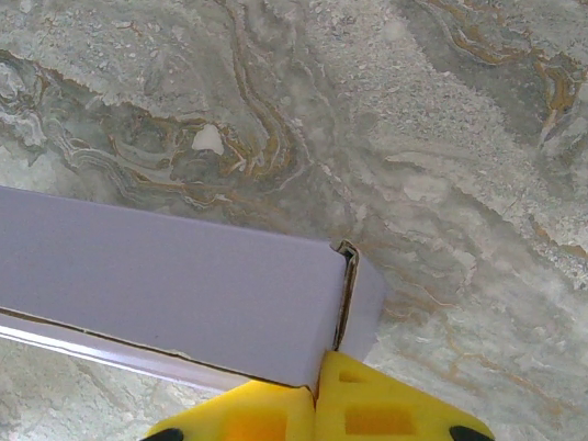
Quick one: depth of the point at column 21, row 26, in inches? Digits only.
12.3
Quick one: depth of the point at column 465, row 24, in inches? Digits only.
9.1
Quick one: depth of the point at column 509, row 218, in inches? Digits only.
8.6
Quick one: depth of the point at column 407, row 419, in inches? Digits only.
2.7
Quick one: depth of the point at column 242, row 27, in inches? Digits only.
10.5
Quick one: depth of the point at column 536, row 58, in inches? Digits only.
8.7
